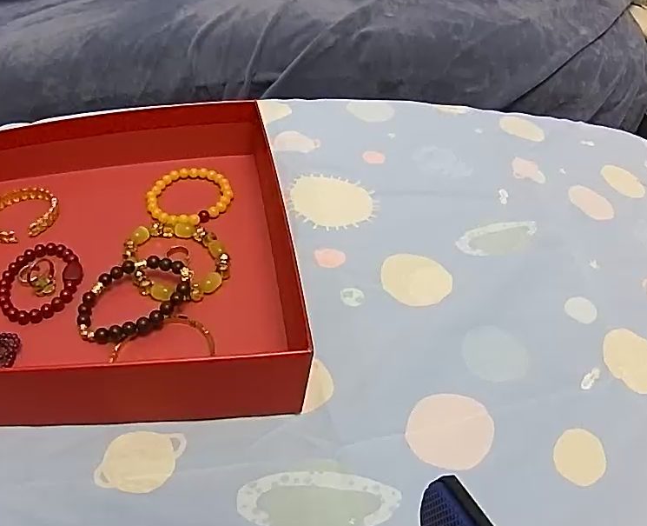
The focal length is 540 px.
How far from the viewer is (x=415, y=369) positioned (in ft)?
0.934

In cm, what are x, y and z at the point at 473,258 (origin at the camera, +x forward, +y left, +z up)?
(35.8, -10.3, 0.5)

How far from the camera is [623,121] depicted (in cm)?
103.6

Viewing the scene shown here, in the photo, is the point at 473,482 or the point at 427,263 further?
the point at 427,263

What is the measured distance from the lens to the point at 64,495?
0.683 ft

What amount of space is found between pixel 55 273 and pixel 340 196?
0.206 meters

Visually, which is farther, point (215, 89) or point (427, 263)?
point (215, 89)

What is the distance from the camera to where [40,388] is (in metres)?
0.211

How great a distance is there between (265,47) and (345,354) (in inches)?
27.88

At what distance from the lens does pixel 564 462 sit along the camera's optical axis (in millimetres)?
251

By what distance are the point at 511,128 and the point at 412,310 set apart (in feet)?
0.967

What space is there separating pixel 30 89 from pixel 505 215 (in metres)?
0.774

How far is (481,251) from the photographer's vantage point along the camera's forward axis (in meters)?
0.364

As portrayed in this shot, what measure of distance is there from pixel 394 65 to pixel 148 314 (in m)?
0.759

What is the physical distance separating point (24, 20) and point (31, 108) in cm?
23.9

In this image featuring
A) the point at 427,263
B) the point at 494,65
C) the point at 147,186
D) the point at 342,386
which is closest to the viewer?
the point at 342,386

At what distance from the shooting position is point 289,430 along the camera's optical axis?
0.250 m

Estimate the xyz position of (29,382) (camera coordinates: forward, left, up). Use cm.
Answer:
(20.6, 12.8, -5.0)

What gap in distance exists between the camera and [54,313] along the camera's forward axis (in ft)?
0.946

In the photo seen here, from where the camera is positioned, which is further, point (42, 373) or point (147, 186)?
point (147, 186)

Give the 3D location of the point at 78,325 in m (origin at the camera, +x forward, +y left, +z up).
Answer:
(0.278, 0.136, -0.033)

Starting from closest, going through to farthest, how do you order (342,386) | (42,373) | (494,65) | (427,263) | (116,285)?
(42,373) < (342,386) < (116,285) < (427,263) < (494,65)

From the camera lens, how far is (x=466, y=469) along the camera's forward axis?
244 millimetres
